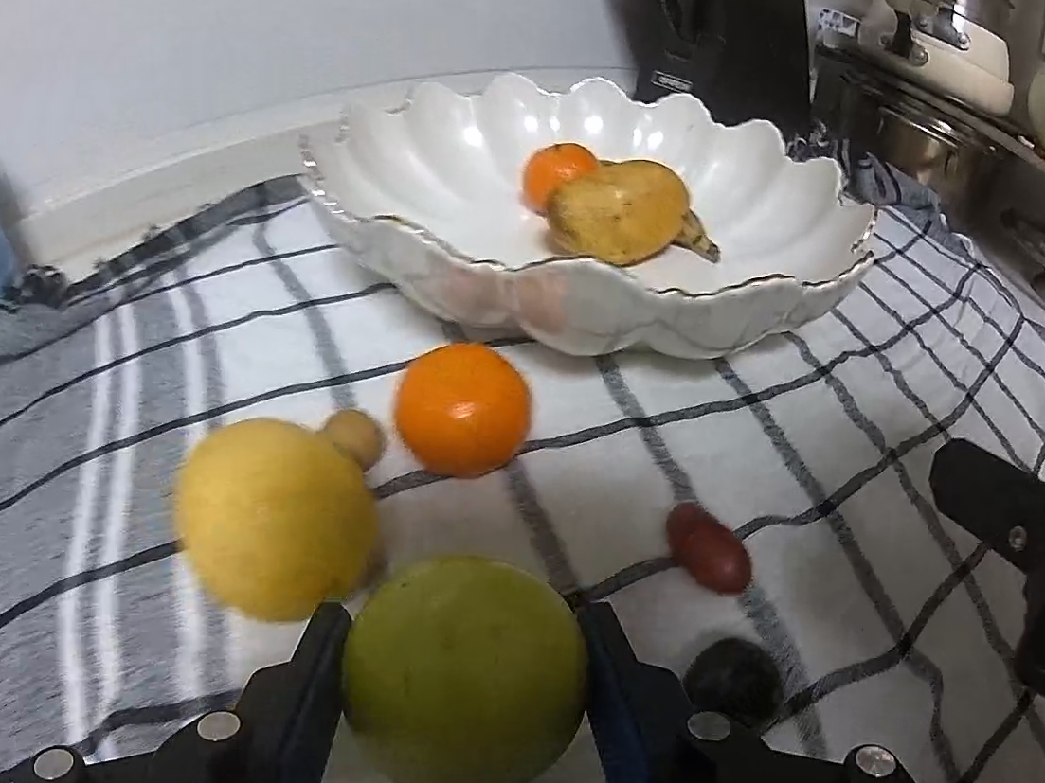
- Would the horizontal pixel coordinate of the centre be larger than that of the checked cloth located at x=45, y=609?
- Yes
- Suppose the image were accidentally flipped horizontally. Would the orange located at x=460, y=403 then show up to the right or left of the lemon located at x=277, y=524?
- Left
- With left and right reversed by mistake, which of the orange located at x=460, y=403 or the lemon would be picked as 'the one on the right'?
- The lemon
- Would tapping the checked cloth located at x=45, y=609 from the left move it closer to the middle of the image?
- Yes
